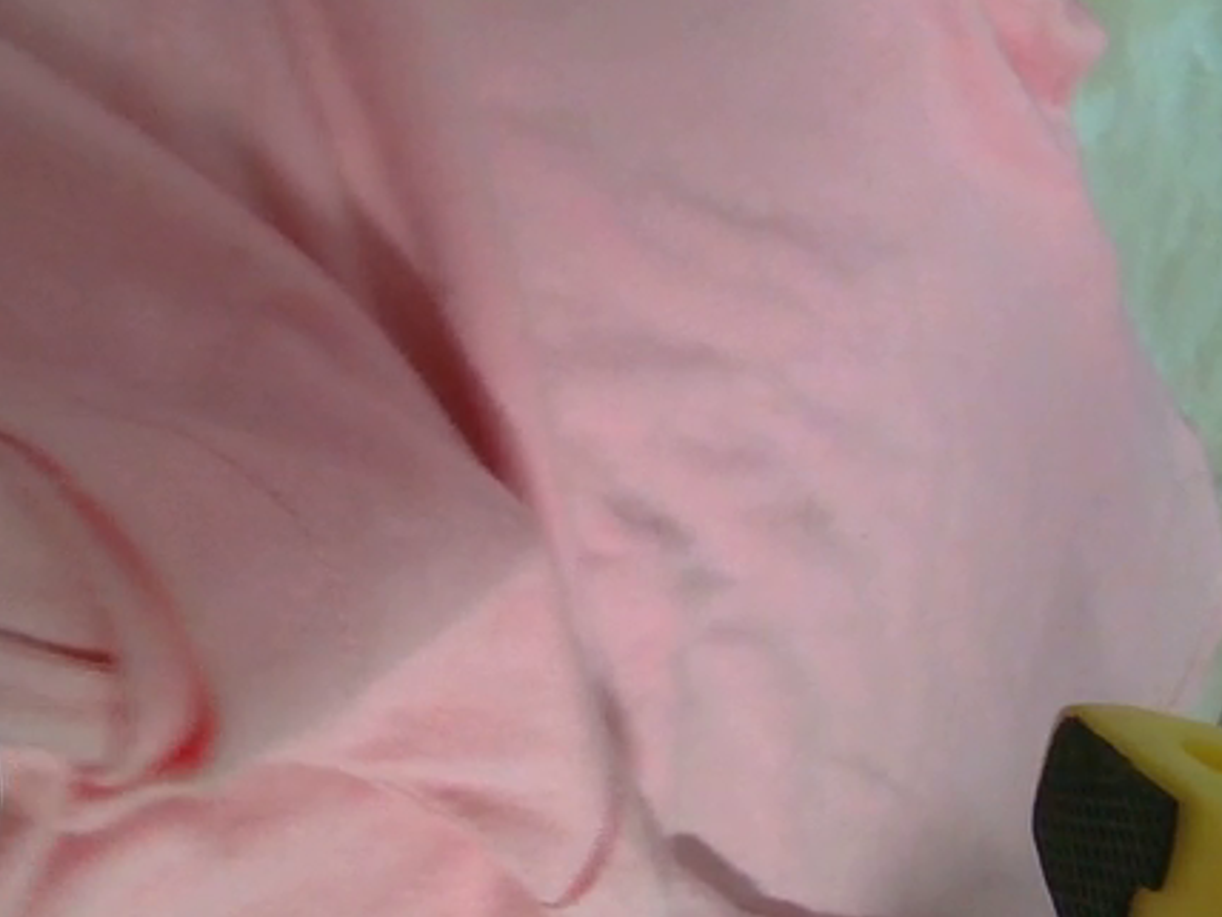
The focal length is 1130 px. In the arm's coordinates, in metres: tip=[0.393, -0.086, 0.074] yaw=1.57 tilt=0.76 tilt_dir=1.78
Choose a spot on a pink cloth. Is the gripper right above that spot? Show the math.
Pink cloth: at (366, 284)
Where the gripper would land: (243, 562)
Gap right in the image ≈ 0.028 m
Gap up in the image ≈ 0.024 m
Image right, in the arm's axes = (cos(yaw), sin(yaw)) = (cos(1.57), sin(1.57)) = (0.001, 1.000)
Image up, in the arm's axes = (-sin(yaw), cos(yaw)) = (-1.000, 0.001)
Move = gap right * image right + gap up * image up = 0.028 * (0.001, 1.000) + 0.024 * (-1.000, 0.001) = (-0.024, 0.028) m
Goal = tip + move = (0.393, -0.086) + (-0.024, 0.028) = (0.369, -0.058) m
Distance to move = sqrt((-0.024)^2 + 0.028^2) = 0.037 m
Lined up (within 0.02 m)? 0.037 >= 0.02, so no
